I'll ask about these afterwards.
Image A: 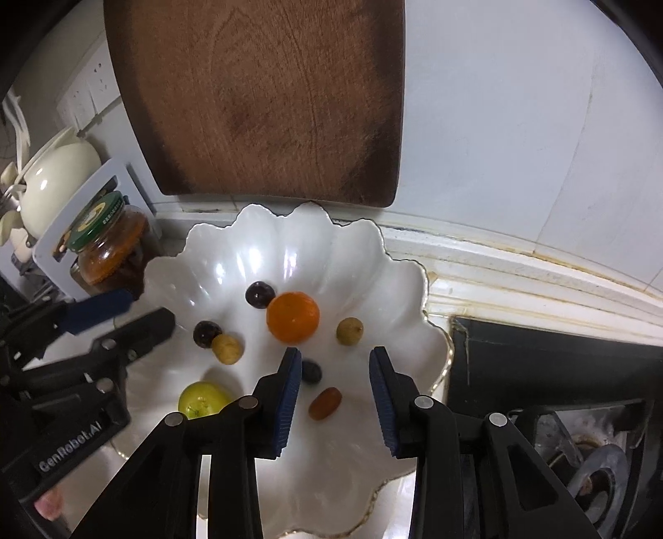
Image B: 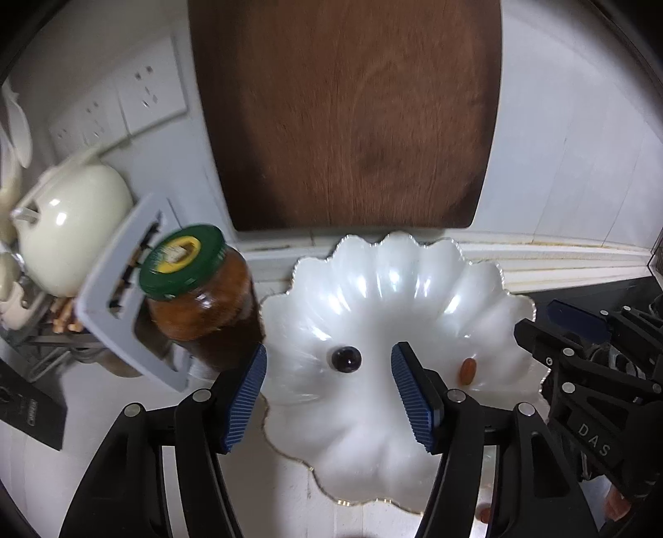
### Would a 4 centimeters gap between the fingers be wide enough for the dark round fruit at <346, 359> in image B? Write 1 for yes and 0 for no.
1

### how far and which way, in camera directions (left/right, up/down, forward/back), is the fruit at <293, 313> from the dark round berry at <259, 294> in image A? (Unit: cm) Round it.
4 centimeters right, 1 centimeter down, 3 centimeters back

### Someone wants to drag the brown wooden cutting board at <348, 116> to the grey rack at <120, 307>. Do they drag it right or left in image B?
left

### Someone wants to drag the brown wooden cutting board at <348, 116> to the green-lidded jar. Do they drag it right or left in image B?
left

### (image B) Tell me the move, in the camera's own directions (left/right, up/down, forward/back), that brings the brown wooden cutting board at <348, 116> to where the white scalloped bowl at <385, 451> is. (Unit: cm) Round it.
3 centimeters right, 28 centimeters down, 1 centimeter forward

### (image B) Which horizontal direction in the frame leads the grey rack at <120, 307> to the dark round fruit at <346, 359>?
right

